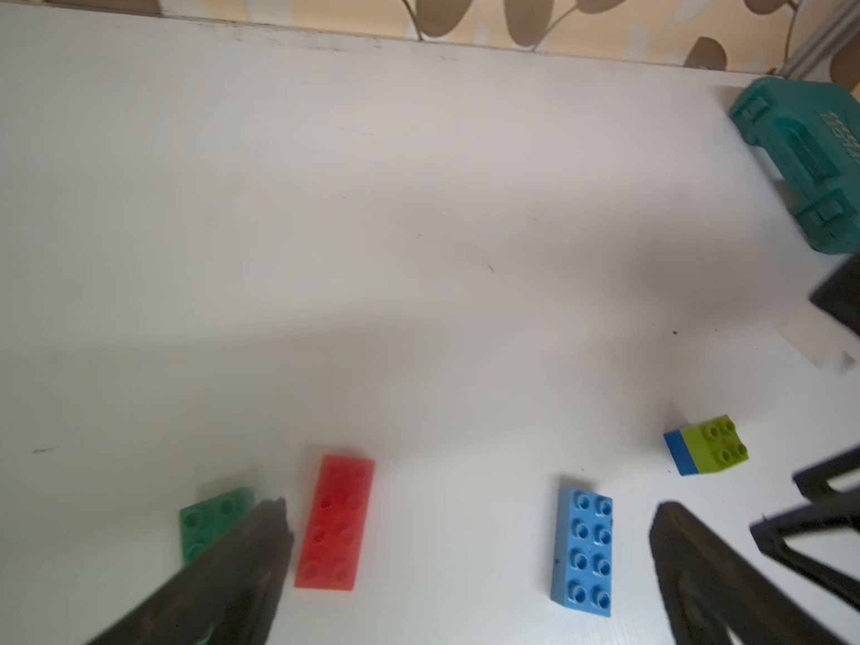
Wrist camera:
How far to go forward till I'm level with the red plate at 336,521 in m?
0.077 m.

Which direction and how far sideways to align the fingertips with the red plate at 336,521 in m?
Left 0.077 m.

Relative to the claw's center line in the wrist camera, how far up or down is the red plate at 336,521 in m?
Down 0.111 m.

